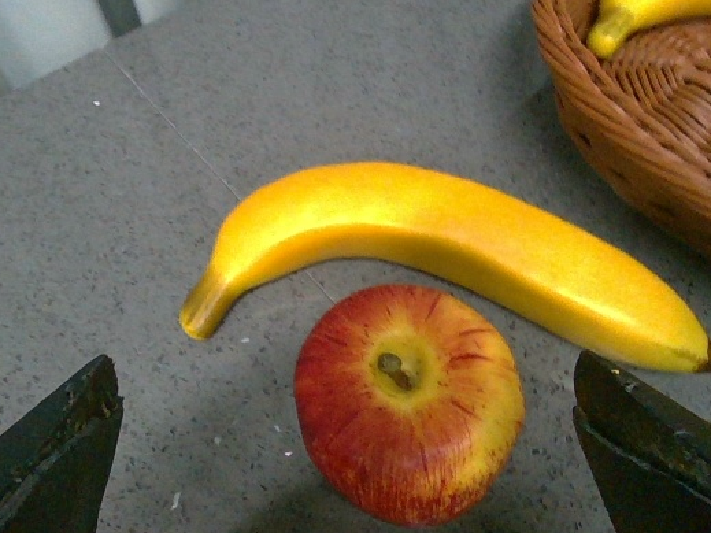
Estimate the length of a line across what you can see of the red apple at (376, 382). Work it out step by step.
Actual size ≈ 6.3 cm
Opposite edges: (306, 338), (504, 465)
Size in the image = √((504 - 306)² + (465 - 338)²) = 235 px
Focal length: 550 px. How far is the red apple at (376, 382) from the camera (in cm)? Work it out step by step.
Depth = focal length · actual size / size in the image = 550 · 6.3 / 235 = 14.7 cm
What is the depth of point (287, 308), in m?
0.238
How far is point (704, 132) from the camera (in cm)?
24.9
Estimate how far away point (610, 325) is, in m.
0.190
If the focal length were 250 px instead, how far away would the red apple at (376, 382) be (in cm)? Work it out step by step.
Depth = focal length · actual size / size in the image = 250 · 6.3 / 235 = 6.7 cm
